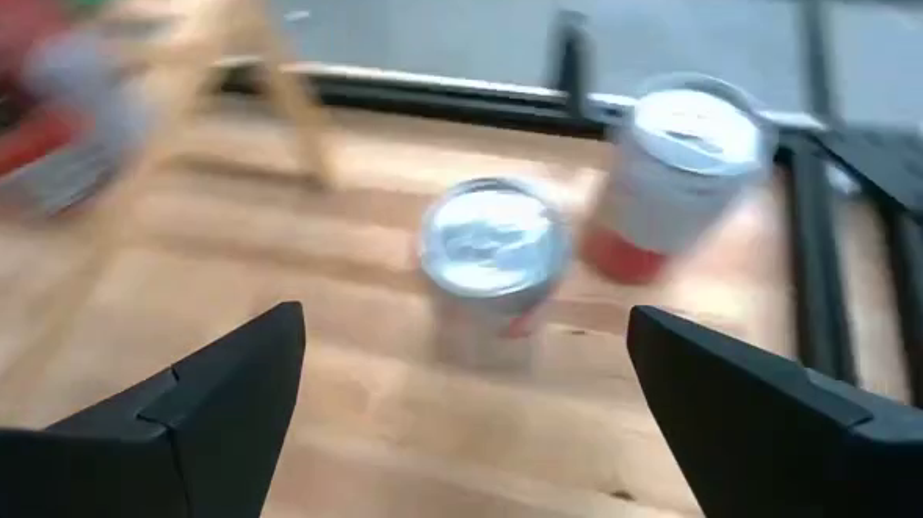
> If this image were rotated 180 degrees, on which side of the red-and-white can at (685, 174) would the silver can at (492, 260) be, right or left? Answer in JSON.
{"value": "right"}
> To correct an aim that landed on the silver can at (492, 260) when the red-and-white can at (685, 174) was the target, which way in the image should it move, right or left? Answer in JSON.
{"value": "right"}
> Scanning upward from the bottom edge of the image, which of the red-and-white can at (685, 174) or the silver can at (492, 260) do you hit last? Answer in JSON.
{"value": "the red-and-white can"}
